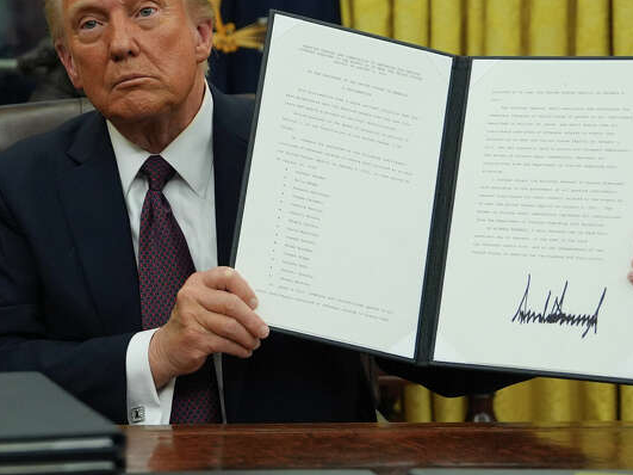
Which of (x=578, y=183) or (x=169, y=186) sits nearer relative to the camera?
(x=578, y=183)

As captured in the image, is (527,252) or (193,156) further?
(193,156)

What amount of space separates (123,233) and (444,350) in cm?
54

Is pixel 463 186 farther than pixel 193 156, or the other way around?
pixel 193 156

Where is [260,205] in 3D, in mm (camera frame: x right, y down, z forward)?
(-70, -39, 1519)

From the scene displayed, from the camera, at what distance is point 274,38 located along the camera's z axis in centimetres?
154

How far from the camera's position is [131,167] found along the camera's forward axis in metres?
1.85

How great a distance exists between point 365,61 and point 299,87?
0.09 metres

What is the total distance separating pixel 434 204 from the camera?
155 cm

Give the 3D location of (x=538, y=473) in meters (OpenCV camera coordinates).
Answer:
(0.18, 0.19, 1.02)

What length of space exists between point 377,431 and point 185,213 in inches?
22.9

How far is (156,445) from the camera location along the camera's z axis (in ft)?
4.14

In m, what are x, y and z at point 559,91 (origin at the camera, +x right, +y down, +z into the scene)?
(0.30, -0.18, 1.54)

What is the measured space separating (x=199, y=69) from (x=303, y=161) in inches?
18.2

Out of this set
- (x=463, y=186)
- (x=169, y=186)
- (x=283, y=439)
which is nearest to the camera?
(x=283, y=439)

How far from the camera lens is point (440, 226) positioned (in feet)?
5.05

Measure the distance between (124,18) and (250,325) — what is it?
0.60 meters

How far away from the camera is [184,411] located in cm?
169

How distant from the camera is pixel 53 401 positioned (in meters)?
0.88

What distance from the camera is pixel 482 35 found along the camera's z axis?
12.0 ft

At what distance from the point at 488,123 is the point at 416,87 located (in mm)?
101

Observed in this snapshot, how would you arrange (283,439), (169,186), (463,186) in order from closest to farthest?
(283,439) < (463,186) < (169,186)

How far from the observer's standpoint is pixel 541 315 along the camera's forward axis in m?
1.49
